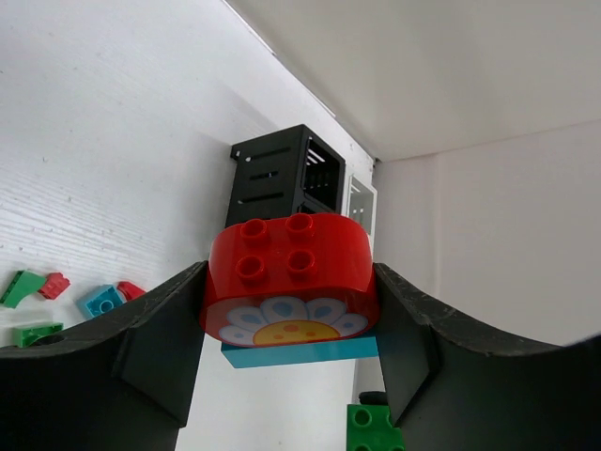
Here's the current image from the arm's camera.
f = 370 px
Between point (296,359) and point (517,197), the one lying at greater depth is point (517,197).
Point (159,207) appears at a camera distance of 17.1 inches.
The distance between the camera and point (313,66) comes out to 27.0 inches.
Point (221,22) lies at roughly 21.2 inches from the camera.
From the viewpoint of this photo, point (41,315) is 13.1 inches away.
